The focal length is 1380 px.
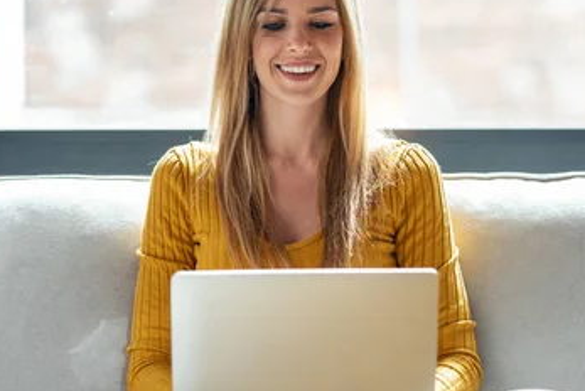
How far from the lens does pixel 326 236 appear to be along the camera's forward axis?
2218 millimetres

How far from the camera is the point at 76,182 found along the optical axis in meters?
2.37

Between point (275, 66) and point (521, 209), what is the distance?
474 millimetres

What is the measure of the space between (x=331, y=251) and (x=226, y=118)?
1.05ft

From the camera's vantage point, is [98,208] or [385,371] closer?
[385,371]

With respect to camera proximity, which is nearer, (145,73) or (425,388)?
(425,388)

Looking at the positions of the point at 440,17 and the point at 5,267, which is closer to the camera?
the point at 5,267

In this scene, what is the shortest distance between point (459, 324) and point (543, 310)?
16cm

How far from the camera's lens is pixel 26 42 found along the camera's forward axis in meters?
2.92

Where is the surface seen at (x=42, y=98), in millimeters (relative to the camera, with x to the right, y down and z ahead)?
(-524, -204, 2913)

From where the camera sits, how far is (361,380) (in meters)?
1.65

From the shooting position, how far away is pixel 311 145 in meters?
2.39

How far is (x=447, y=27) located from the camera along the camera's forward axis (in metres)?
2.90

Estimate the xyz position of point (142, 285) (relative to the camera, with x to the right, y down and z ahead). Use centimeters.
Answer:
(-24, 14, 218)

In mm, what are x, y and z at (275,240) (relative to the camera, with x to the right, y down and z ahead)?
(-27, 72, 2231)

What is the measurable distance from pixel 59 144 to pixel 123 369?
78 cm

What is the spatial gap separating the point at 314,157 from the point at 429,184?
22 centimetres

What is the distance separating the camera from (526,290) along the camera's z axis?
2.22 metres

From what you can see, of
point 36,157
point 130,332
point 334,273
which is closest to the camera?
point 334,273

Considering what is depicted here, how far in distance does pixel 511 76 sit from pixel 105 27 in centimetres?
86

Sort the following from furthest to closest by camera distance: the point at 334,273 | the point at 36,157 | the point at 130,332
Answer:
1. the point at 36,157
2. the point at 130,332
3. the point at 334,273

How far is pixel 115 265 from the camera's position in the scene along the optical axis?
7.40 feet

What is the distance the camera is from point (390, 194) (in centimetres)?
227
